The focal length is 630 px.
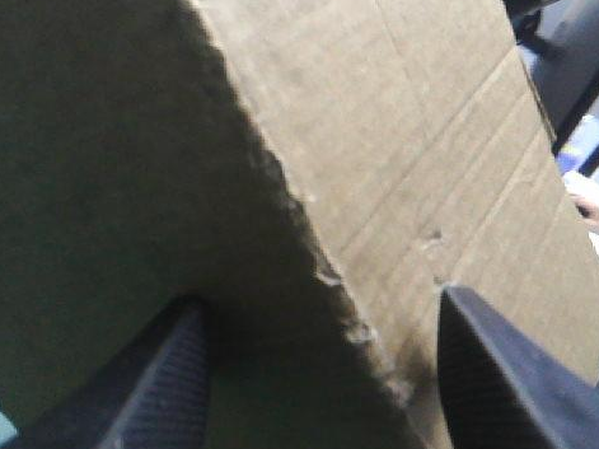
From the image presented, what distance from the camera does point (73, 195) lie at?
0.391 ft

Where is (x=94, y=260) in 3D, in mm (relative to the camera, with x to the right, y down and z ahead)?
(-40, 7, 126)

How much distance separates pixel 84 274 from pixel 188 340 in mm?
37

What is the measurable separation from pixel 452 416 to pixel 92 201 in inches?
2.96

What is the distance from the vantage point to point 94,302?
13.3 centimetres

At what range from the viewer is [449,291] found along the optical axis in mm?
114

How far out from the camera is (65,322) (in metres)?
0.140

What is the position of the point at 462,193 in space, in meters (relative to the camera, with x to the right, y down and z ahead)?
(0.041, -0.008, 0.159)

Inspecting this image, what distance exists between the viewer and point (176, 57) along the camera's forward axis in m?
0.096

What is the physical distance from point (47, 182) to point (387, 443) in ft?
0.262

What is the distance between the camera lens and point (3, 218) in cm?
13.0

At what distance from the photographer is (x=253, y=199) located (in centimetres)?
10.4

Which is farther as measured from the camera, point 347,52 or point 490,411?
point 347,52

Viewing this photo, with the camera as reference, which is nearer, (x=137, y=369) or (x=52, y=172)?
(x=137, y=369)

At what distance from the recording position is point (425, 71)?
15.6 centimetres

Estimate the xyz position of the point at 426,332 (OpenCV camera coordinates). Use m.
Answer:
(0.026, 0.022, 0.131)

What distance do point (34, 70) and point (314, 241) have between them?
2.20 inches

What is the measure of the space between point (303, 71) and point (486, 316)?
0.174ft

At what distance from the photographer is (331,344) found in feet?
0.371

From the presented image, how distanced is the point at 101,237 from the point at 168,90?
0.121 feet
